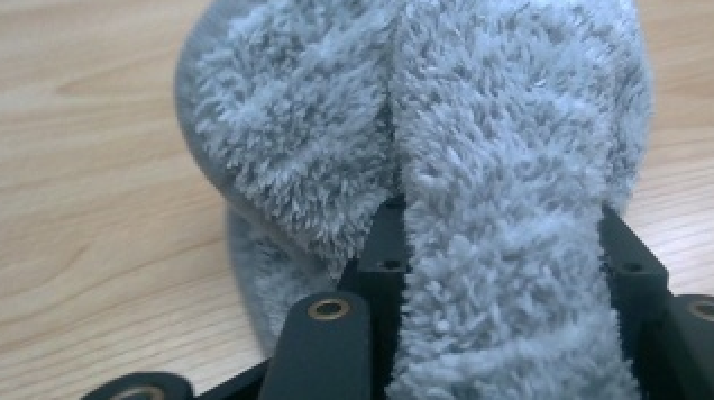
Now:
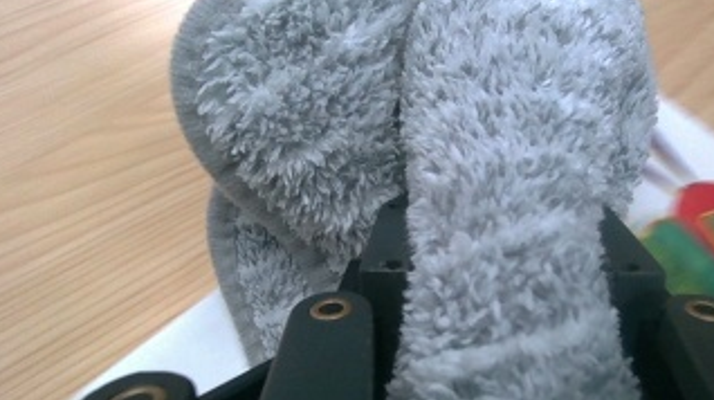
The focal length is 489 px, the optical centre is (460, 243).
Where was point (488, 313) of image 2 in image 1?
moved
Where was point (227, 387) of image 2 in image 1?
on the gripper
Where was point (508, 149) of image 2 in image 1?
moved
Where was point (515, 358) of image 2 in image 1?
moved
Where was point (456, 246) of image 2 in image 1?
moved
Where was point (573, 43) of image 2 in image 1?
moved
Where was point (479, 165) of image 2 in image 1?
moved
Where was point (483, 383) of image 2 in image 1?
moved
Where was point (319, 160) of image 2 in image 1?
moved
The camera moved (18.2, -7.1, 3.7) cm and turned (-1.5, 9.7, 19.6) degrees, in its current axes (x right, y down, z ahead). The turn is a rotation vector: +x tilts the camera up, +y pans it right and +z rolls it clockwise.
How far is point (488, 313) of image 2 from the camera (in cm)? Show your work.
Match in image 1: it moved, so can't triangulate
Estimated depth ≈ 6.8 cm
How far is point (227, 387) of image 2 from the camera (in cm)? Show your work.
Match in image 1: it moves with the camera, so can't triangulate
Estimated depth ≈ 7.0 cm
